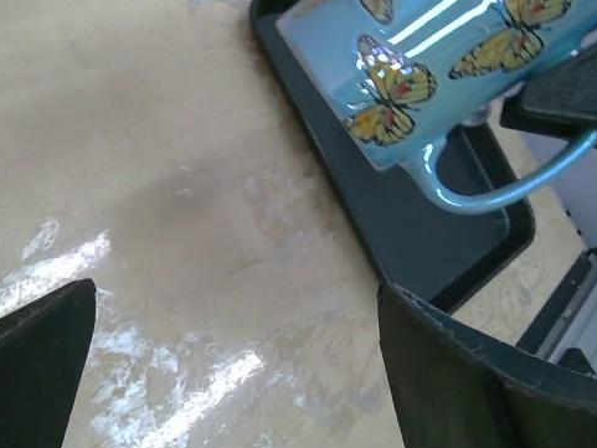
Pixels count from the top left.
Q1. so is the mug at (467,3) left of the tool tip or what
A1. no

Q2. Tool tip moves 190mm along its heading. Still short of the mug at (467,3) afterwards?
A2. no

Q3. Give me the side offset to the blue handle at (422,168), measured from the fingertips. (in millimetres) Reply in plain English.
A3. The sideways correction needed to align the end effector with the blue handle at (422,168) is 78mm right.

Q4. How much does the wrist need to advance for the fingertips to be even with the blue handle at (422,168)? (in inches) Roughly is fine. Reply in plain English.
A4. For the fingertips to be even with the blue handle at (422,168), the arm must advance 3in.

